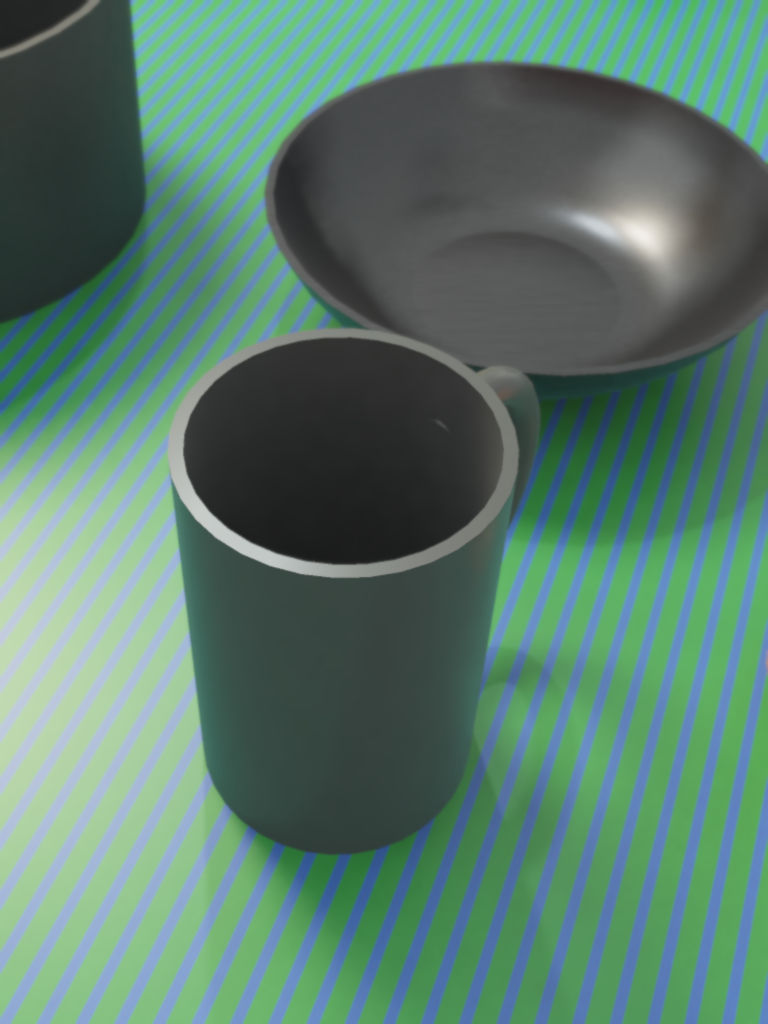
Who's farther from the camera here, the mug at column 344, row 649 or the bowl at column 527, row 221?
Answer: bowl
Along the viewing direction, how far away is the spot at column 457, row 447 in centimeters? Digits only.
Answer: 28.9
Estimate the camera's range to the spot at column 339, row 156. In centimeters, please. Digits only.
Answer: 46.7
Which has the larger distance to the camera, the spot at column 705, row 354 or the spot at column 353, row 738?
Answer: spot at column 705, row 354
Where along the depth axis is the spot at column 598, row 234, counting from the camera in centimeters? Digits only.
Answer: 48.4
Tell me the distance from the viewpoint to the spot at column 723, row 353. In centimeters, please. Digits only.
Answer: 45.0
